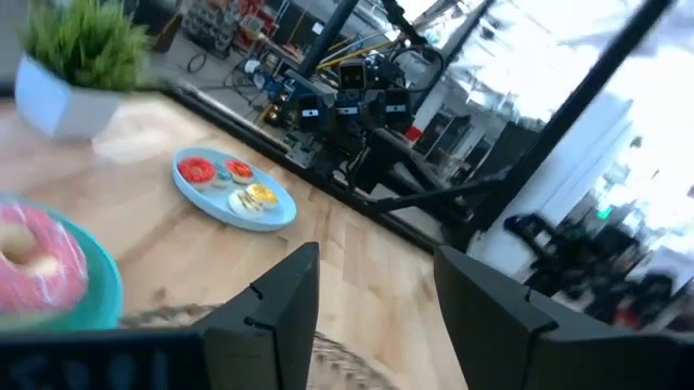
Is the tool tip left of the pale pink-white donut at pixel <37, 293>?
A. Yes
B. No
B.
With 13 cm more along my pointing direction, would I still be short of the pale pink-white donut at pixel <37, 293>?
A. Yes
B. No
B.
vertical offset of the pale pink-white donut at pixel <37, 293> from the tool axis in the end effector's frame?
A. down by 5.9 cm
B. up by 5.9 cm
A.
